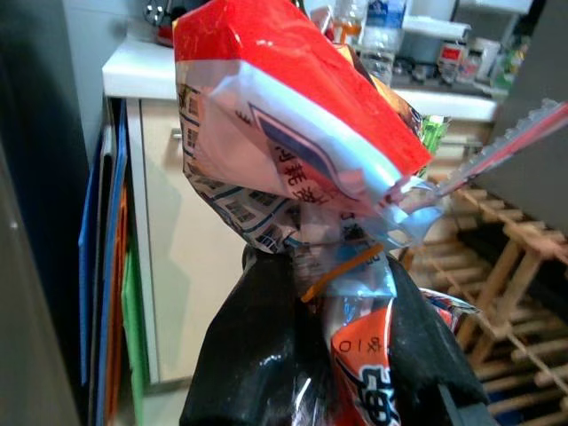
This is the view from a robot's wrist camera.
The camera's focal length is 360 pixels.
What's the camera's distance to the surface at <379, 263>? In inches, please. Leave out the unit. 2.6
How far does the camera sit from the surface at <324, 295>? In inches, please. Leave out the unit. 2.6
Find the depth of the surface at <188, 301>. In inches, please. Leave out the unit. 30.6
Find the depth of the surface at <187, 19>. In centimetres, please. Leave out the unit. 6.7
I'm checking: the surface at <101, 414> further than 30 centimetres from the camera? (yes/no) Yes
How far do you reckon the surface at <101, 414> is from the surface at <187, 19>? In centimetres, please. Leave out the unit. 86.6
